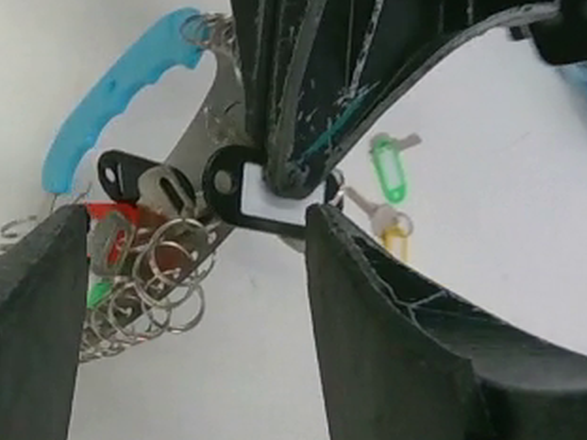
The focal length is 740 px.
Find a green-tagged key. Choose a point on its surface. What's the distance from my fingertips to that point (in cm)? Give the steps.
Where the fingertips would meet: pixel (198, 218), depth ≈ 14.9 cm
Green-tagged key: pixel (385, 150), depth ≈ 54.5 cm
Ahead = object depth − fingertip depth = 54.5 − 14.9 = 39.6 cm
Right of the fingertips ≈ 13.4 cm
Down from the fingertips ≈ -0.5 cm
Total distance = √(ahead² + right² + down²) = √(39.6² + 13.4² + (-0.5)²) = 41.8 cm
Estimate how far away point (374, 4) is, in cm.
20.5
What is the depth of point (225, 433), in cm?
43.7
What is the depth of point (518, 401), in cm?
5.1
